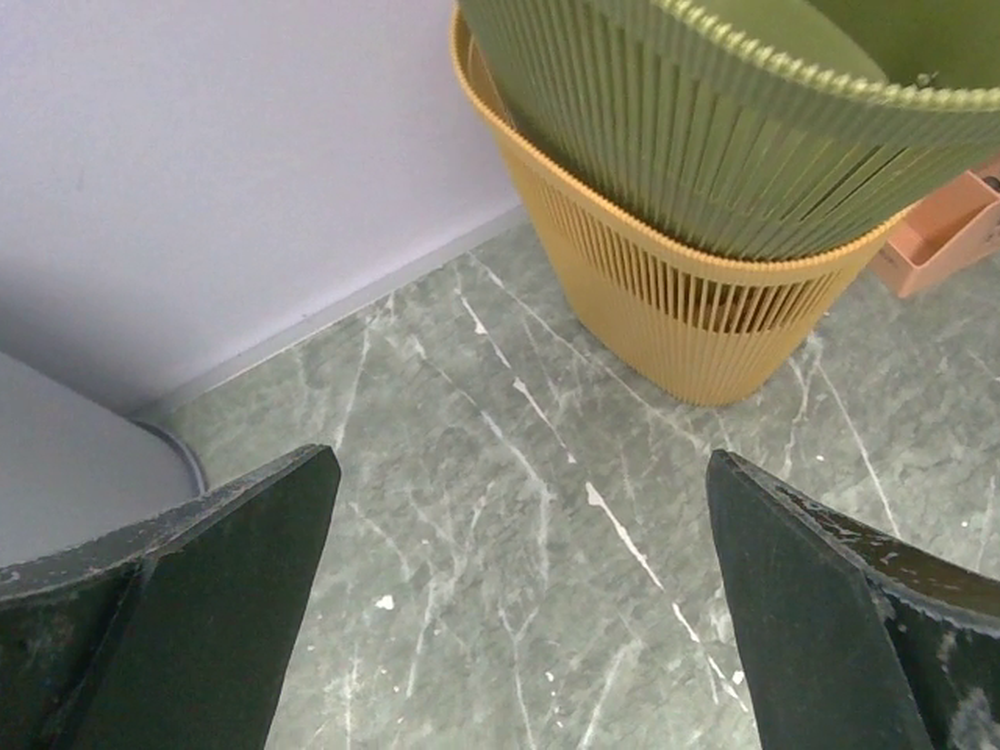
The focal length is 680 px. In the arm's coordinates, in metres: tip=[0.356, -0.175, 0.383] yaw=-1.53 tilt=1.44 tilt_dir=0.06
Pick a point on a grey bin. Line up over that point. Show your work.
Grey bin: pixel (25, 472)
Where the gripper would land: (605, 687)
Offset right in the picture ≈ -0.343 m
Offset up in the picture ≈ 0.101 m
Picture right, in the arm's axes = (cos(yaw), sin(yaw)) = (cos(-1.53), sin(-1.53)) = (0.041, -0.999)
Picture up, in the arm's axes = (-sin(yaw), cos(yaw)) = (0.999, 0.041)
Move = offset right * picture right + offset up * picture up = -0.343 * (0.041, -0.999) + 0.101 * (0.999, 0.041) = (0.087, 0.347) m
Goal = tip + move = (0.356, -0.175) + (0.087, 0.347) = (0.443, 0.172) m
Distance to move = sqrt(0.087^2 + 0.347^2) = 0.358 m
Lined up to begin with (within 0.02 m)? 0.358 >= 0.02, so no
